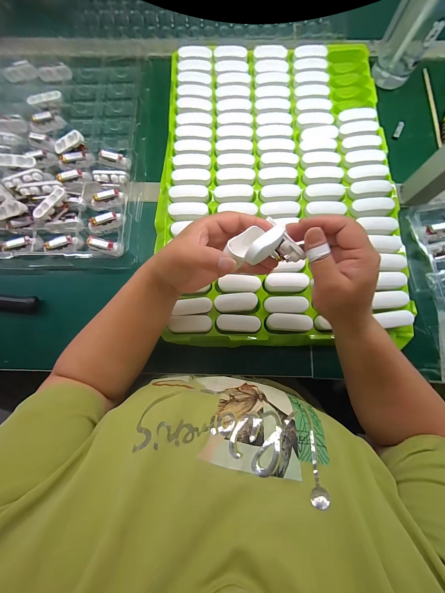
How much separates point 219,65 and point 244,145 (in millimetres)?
183

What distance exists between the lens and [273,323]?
36.7 centimetres

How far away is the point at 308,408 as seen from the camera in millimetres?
267

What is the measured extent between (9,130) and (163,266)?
19.37 inches

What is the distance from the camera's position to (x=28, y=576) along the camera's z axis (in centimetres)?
12.5

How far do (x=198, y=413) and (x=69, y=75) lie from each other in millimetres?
669

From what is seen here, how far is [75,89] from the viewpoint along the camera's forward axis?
47.6 centimetres

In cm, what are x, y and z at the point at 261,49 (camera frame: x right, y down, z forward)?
(7.4, -47.1, 45.3)

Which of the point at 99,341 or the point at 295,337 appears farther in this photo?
the point at 295,337

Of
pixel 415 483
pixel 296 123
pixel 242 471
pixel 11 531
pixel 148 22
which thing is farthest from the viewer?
pixel 148 22

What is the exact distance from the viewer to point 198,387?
0.910ft

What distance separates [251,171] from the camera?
40.1 cm

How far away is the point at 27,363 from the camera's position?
386 mm

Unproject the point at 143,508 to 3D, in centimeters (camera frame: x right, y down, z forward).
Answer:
(-5.3, 14.4, 16.1)

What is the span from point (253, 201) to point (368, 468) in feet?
1.242

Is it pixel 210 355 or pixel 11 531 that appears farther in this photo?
pixel 210 355

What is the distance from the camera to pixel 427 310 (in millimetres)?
386

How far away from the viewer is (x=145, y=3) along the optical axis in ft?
1.666

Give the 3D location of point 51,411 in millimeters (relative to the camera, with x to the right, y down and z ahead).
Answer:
(-166, 112, 231)

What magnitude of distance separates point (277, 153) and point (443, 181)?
0.846 feet

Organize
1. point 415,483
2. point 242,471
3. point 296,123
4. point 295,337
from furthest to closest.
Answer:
point 296,123
point 295,337
point 415,483
point 242,471

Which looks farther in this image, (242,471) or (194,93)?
(194,93)

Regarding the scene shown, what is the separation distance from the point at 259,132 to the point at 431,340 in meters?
0.453
